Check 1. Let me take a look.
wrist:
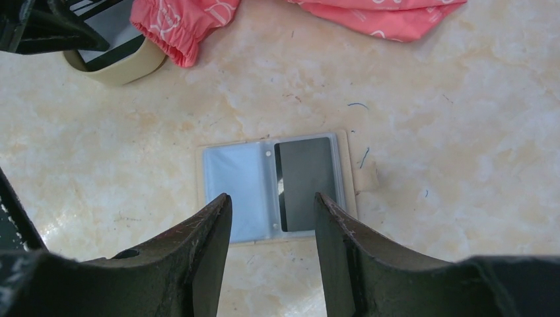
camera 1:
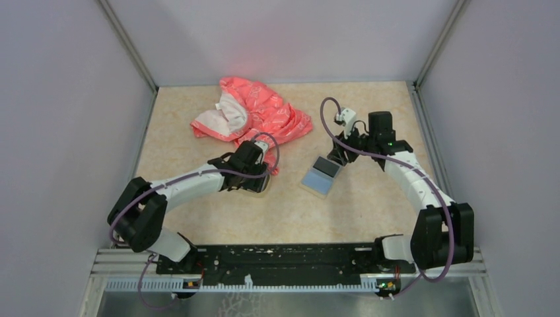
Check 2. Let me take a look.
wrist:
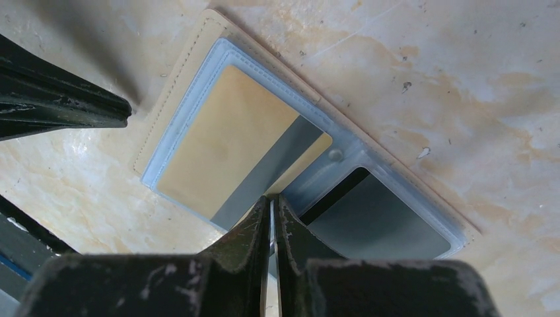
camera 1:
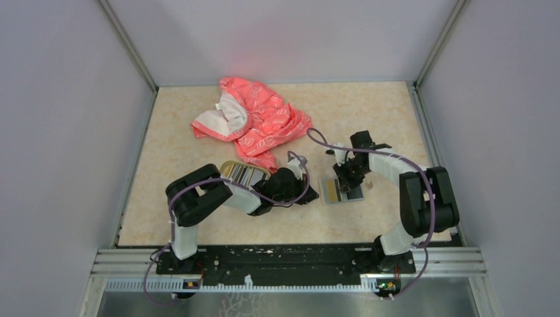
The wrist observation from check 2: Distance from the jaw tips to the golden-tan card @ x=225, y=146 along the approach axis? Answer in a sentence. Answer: The gripper's remaining advance to be level with the golden-tan card @ x=225, y=146 is 1.0 cm.
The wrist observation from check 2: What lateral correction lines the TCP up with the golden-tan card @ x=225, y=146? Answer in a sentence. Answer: Taken left-right from the claw, the golden-tan card @ x=225, y=146 is located 2.1 cm to the left.
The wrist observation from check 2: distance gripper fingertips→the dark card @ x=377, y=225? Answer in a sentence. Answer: Distance from the claw tips to the dark card @ x=377, y=225 is estimated at 5.3 cm.
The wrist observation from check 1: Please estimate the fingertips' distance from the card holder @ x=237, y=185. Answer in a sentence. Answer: Measured at the fingertips, my distance to the card holder @ x=237, y=185 is 14.1 cm.
